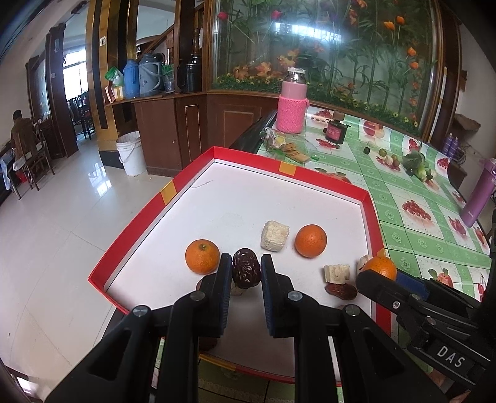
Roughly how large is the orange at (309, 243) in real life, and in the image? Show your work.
Actual size: about 3.2 cm
Edge pixels: (303, 256), (318, 226)
Size in pixels = sqrt((318 - 303)^2 + (256 - 226)^2) = 34 px
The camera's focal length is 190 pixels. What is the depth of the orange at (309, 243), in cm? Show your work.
Depth = focal length * actual size / size in pixels = 190 * 3.2 / 34 = 17.9 cm
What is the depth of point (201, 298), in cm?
7.4
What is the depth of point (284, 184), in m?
0.279
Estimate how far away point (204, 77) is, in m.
1.119
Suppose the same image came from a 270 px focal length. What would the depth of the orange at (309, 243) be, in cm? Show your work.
Depth = focal length * actual size / size in pixels = 270 * 3.2 / 34 = 25.4 cm
